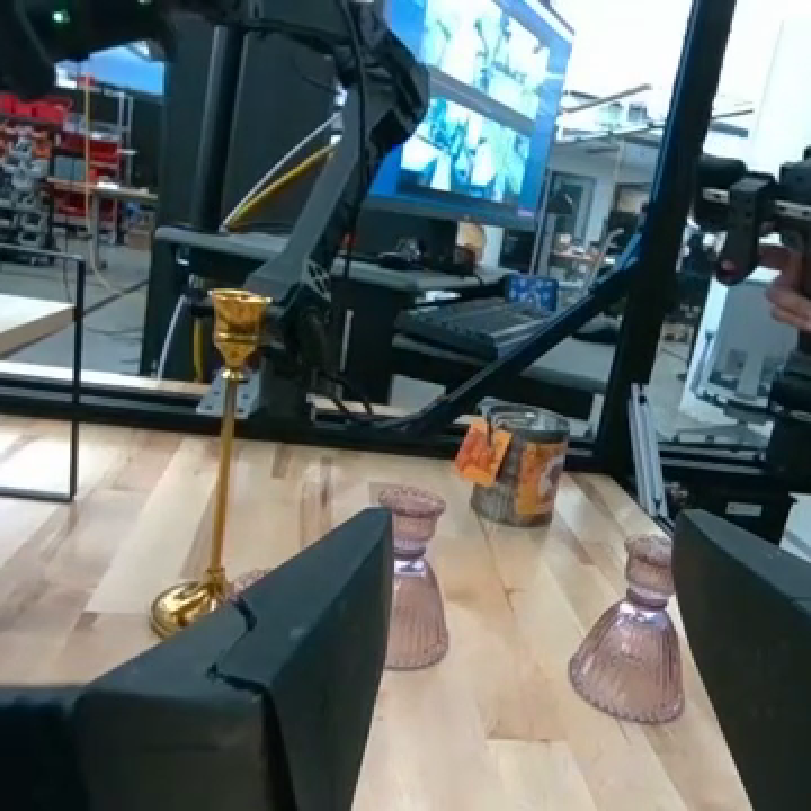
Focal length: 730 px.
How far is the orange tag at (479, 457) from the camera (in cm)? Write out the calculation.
Physical size ≈ 4.2 cm
Opposite edges: (469, 481), (491, 431)
Size in pixels = √((491 − 469)² + (481 − 431)²) = 55 px
Depth = focal length × physical size / size in pixels = 730 × 4.2 / 55 = 55.7 cm
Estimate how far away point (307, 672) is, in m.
0.067
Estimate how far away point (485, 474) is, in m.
0.571
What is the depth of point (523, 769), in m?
0.309
